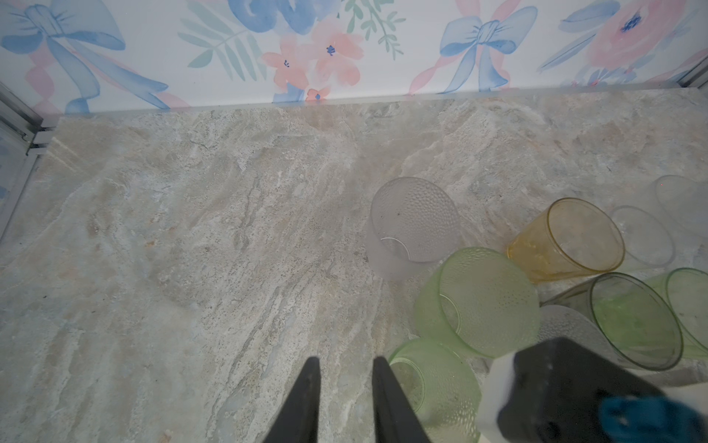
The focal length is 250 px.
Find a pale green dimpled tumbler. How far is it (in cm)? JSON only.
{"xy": [478, 314], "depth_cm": 18.3}
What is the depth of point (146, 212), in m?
0.303
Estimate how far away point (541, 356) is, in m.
0.082
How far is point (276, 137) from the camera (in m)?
0.364
